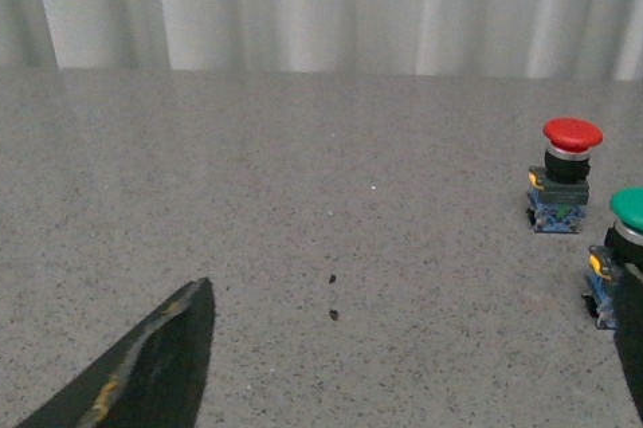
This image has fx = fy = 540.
What's the lateral misalignment of the red-capped button relative to the jaws? I need it in cm. Roughly is fine. -> 14 centimetres right
Distance from the jaw tips to the red-capped button along the approach axis? I need it in cm. Roughly is fine. -> about 24 centimetres
